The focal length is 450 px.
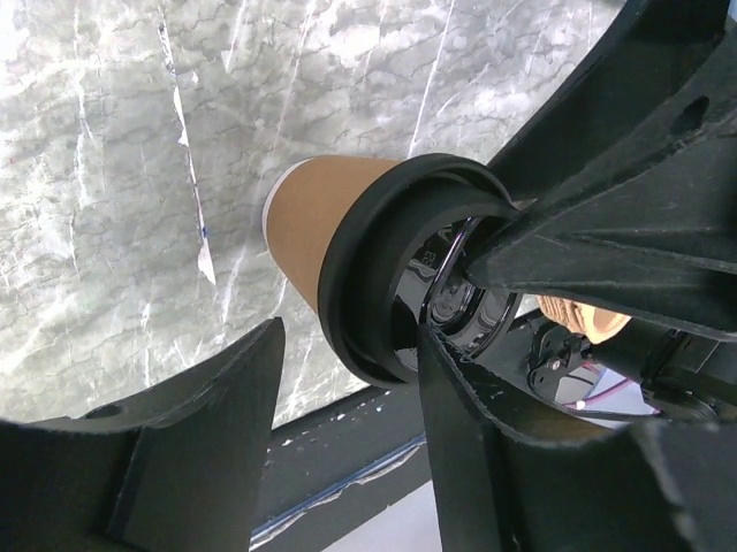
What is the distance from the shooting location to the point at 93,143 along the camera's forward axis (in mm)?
168

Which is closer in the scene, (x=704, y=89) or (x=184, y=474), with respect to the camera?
(x=184, y=474)

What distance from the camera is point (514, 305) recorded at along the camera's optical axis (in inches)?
6.74

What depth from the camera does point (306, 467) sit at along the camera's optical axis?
0.29 meters

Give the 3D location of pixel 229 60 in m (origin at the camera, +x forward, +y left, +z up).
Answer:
(0.184, 0.057, 0.090)

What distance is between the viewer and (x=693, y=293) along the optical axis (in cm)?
12.7

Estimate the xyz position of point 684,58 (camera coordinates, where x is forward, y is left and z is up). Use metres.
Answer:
(0.137, -0.097, 0.068)

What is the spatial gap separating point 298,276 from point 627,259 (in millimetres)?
108

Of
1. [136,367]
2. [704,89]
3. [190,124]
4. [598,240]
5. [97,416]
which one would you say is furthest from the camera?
[136,367]

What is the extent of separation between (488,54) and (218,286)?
7.86 inches

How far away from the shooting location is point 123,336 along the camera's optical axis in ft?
0.66

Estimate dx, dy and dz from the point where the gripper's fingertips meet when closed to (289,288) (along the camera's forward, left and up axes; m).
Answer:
(0.091, 0.035, 0.013)

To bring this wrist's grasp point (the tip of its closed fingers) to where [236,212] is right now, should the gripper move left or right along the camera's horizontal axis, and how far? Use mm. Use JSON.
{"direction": "left", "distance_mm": 55}

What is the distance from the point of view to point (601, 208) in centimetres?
11.8

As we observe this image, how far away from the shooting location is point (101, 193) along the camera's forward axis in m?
0.18

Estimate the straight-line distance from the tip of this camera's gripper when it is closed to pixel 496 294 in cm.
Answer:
5.6

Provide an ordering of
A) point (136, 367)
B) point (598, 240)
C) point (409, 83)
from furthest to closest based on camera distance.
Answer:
point (409, 83) → point (136, 367) → point (598, 240)

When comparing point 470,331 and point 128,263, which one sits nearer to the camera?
point 470,331

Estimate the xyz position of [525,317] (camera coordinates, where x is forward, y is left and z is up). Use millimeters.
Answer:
(385, -136, -34)

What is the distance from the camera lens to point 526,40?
0.890 feet

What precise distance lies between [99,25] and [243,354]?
0.440 ft

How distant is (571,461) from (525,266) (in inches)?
4.03

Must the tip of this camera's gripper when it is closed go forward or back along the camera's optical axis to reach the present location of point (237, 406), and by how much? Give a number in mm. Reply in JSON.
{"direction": "back", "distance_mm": 50}

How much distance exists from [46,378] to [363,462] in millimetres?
213

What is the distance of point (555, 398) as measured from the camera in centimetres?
46.1

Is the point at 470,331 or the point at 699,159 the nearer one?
the point at 699,159
